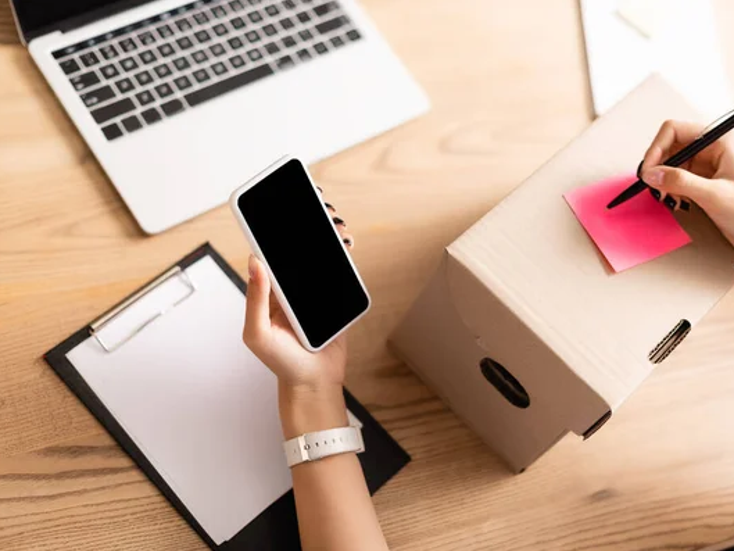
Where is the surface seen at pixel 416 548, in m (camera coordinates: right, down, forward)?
(0.05, 0.25, 0.70)

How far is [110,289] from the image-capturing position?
725mm

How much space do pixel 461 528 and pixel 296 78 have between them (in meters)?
0.49

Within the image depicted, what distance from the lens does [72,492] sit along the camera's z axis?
663 mm

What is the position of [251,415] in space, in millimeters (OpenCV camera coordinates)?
(-106, 130, 707)

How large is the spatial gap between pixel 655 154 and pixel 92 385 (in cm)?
52

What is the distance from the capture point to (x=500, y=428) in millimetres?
700

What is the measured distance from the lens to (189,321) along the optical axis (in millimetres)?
724

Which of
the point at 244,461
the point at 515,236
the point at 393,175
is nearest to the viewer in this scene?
the point at 515,236

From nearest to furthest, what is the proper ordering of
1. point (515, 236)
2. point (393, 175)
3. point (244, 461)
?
point (515, 236), point (244, 461), point (393, 175)

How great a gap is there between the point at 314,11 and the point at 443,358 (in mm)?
413

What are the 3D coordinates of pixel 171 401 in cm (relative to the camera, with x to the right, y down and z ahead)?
(-18, 11, 69)

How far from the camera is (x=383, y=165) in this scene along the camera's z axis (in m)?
0.82

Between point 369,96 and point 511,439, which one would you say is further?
point 369,96

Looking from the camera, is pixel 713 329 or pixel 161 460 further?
pixel 713 329

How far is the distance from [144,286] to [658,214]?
47cm

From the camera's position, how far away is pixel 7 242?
0.73m

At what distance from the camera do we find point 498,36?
899mm

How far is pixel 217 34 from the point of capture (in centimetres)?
80

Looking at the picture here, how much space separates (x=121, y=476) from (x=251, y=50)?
447 millimetres

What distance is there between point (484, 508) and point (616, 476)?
0.14 metres

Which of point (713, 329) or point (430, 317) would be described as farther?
point (713, 329)

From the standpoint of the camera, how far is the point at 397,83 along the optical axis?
84cm
